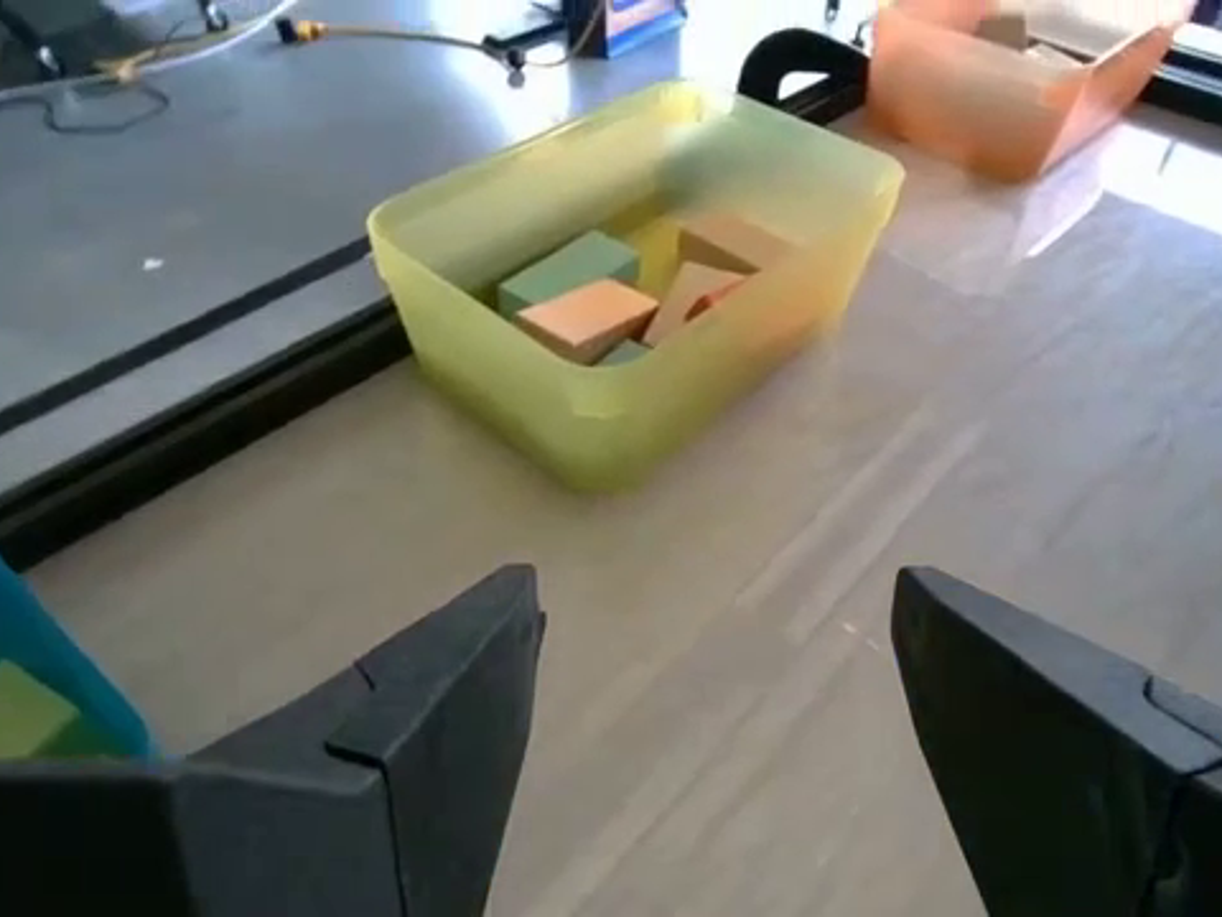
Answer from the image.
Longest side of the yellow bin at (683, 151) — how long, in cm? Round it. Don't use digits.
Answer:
twenty-one centimetres
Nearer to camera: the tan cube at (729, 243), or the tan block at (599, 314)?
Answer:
the tan block
